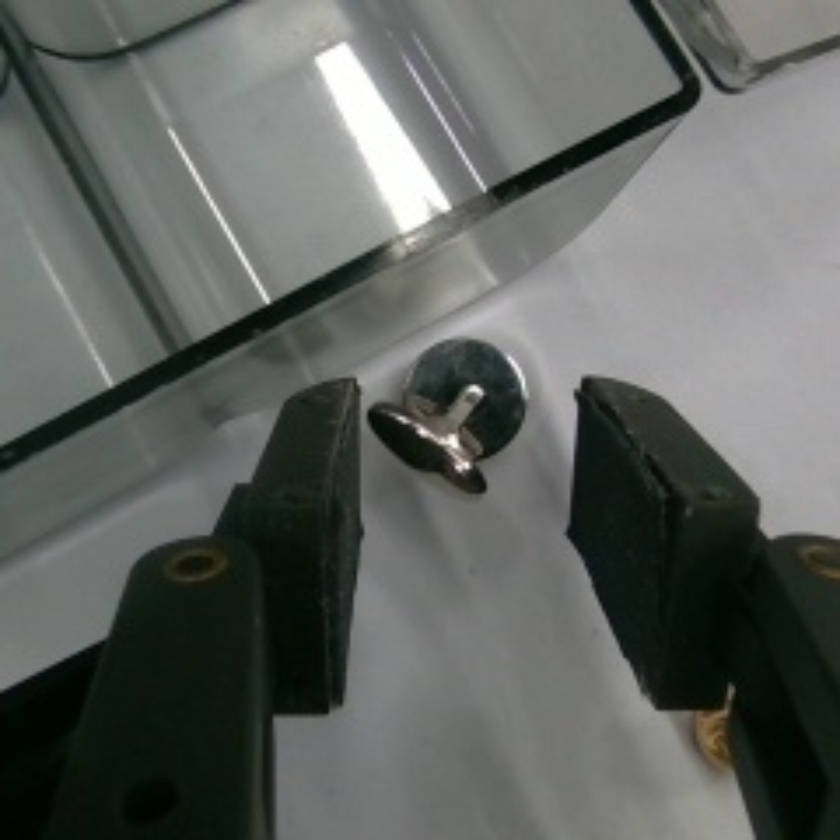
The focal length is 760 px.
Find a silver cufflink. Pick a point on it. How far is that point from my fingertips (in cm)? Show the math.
Where the fingertips would meet: pixel (485, 463), depth: about 11.2 cm
Silver cufflink: pixel (456, 421), depth: about 9.7 cm
Ahead = object depth - fingertip depth = 9.7 - 11.2 = -1.5 cm
Right of the fingertips: about -0.5 cm
Down from the fingertips: about -0.6 cm
Distance = sqrt(ahead^2 + right^2 + down^2) = sqrt((-1.5)^2 + (-0.5)^2 + (-0.6)^2) = 1.7 cm
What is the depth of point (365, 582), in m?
0.111
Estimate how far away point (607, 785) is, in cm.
11.0
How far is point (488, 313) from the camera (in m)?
0.118
